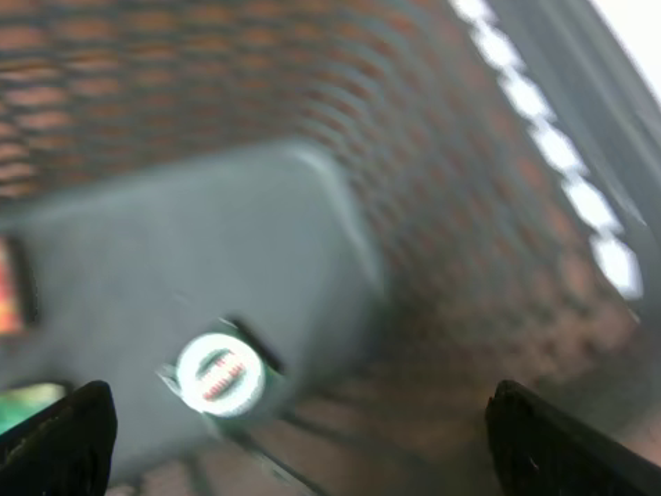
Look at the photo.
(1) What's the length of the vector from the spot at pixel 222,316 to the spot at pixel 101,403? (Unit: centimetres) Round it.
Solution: Approximately 28 cm.
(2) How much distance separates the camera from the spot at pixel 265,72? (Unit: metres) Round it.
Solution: Approximately 0.34 m.
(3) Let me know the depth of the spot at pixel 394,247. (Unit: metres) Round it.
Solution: Approximately 0.40 m.
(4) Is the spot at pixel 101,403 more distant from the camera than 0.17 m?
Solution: Nope.
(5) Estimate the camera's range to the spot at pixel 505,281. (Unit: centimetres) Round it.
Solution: Approximately 30 cm.
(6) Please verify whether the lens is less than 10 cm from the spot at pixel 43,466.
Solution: Yep.
